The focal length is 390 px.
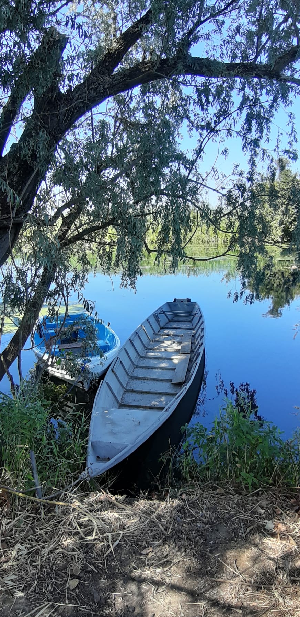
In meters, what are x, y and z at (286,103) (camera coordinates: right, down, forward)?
(1.74, -2.61, 5.00)

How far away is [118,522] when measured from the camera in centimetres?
225

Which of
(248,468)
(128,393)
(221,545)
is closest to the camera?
(221,545)

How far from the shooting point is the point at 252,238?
530 cm

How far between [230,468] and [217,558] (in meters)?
1.01

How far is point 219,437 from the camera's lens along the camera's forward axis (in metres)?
3.35

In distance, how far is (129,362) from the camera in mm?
7440

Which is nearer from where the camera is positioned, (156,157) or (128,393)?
(156,157)

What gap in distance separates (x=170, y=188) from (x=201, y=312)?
262 inches

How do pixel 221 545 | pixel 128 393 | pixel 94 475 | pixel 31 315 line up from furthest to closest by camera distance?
pixel 128 393 → pixel 31 315 → pixel 94 475 → pixel 221 545

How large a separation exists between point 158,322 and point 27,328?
212 inches

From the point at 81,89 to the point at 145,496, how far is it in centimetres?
450

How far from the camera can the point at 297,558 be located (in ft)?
6.48

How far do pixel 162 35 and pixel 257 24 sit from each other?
4.05ft

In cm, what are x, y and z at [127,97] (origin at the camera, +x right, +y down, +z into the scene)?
(-31, -293, 546)

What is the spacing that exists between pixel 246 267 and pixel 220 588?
162 inches

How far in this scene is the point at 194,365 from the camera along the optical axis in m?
6.71

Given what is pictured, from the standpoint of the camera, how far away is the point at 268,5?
4.60m

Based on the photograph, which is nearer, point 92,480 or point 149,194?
point 92,480

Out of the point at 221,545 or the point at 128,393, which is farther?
the point at 128,393

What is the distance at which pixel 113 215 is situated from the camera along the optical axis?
4.94m

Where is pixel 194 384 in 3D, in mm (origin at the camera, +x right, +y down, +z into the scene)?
(777, 1332, 6796)

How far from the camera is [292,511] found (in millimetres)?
2367
